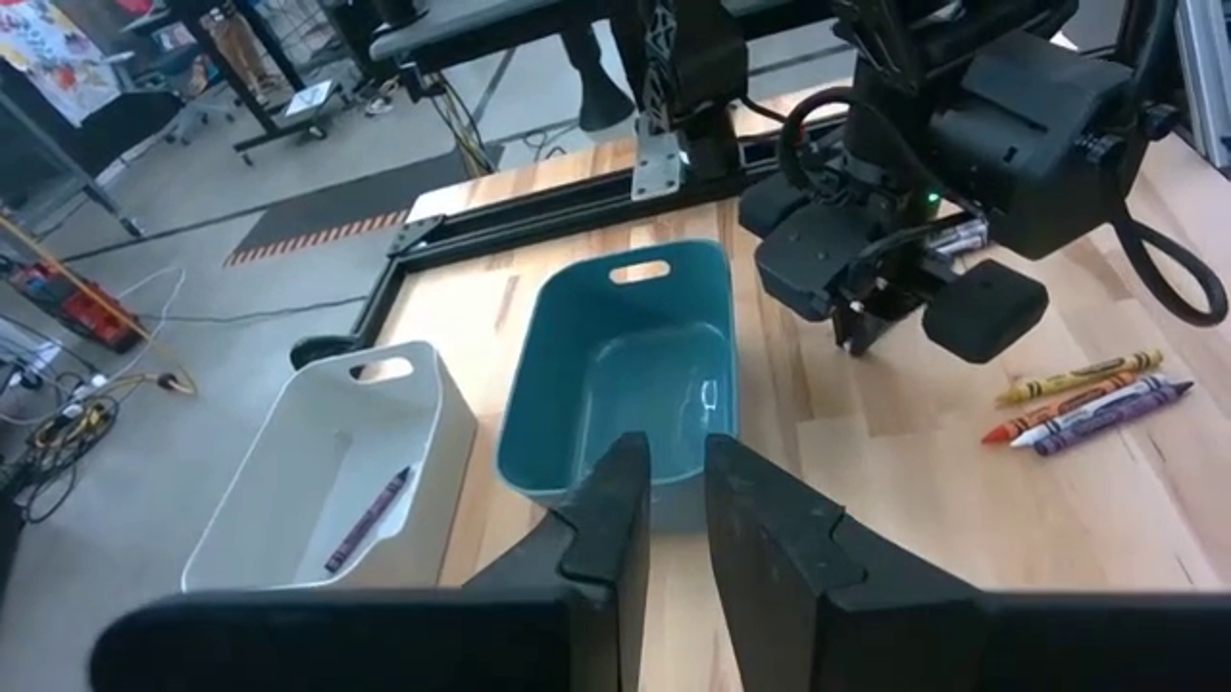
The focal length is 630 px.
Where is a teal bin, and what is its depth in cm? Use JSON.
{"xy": [626, 368], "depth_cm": 49.4}
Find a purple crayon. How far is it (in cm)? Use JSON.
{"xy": [1143, 404], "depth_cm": 34.4}
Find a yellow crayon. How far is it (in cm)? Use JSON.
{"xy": [1028, 391], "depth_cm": 37.2}
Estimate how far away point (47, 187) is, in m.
3.471
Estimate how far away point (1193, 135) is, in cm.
47.3
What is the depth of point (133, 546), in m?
1.851
